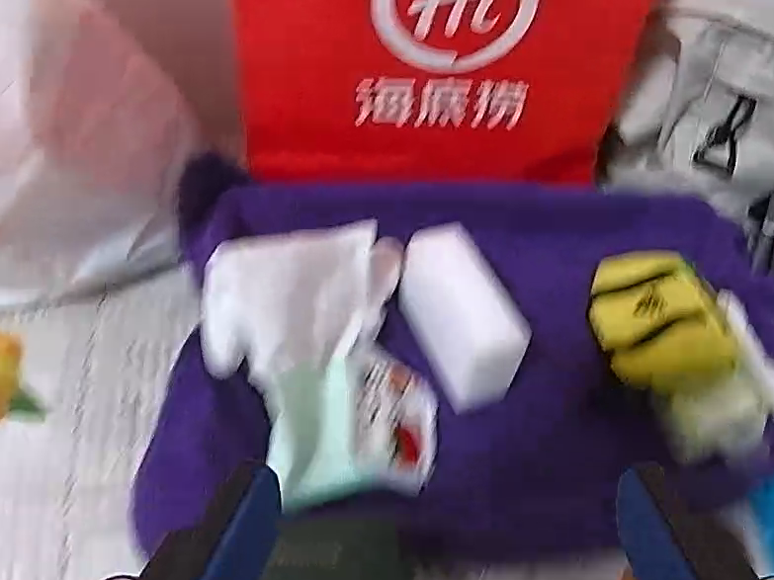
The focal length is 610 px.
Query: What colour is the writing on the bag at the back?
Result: White
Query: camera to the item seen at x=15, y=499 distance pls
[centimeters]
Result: 23.8 cm
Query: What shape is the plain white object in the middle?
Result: A rectangular block
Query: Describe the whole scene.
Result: A purple cloth is spread on a pale surface, with a white block, a white and mint-green item and a yellow striped item lying on it. A red bag with white Chinese characters stands behind it, with other pale bags to either side. The tips of the gripper show at the bottom, and the picture is blurry.
